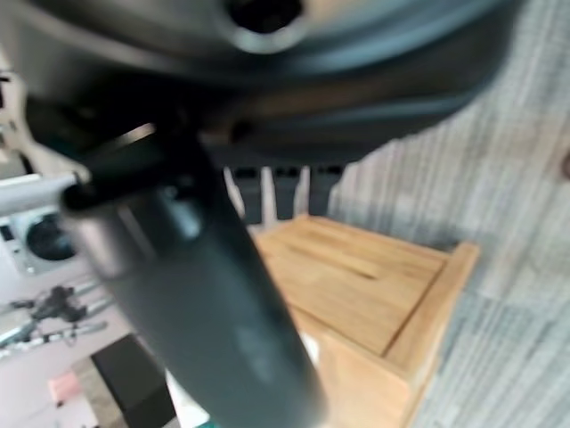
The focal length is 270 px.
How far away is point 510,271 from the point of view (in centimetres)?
56.3

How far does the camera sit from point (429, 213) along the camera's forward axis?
63.7cm

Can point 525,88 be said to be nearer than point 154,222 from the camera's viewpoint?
No

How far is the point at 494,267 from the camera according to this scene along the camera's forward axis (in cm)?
58.1

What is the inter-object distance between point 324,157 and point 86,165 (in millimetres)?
60

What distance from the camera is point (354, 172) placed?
2.411ft

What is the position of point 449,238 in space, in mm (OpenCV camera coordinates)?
(387, 37, 627)

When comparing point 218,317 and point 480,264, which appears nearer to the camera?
point 218,317

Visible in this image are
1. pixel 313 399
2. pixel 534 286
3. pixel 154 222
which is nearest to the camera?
pixel 154 222

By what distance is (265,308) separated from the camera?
0.294 ft

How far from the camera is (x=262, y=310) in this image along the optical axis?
0.291ft

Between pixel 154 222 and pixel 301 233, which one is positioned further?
pixel 301 233

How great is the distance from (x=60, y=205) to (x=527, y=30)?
65.8cm

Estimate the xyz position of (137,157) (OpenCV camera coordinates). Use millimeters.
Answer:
(-34, -15, 62)

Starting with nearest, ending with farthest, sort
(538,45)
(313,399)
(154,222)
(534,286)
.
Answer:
(154,222) < (313,399) < (538,45) < (534,286)

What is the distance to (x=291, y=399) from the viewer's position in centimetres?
9.6

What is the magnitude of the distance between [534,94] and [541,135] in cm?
7.0

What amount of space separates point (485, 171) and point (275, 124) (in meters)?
0.63

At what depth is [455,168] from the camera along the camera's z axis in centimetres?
57.0

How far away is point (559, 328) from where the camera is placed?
534 millimetres

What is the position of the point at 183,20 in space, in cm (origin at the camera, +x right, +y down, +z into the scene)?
(-1.6, -3.3, 4.4)

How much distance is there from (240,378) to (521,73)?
63.5 centimetres

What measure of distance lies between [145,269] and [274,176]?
0.247ft
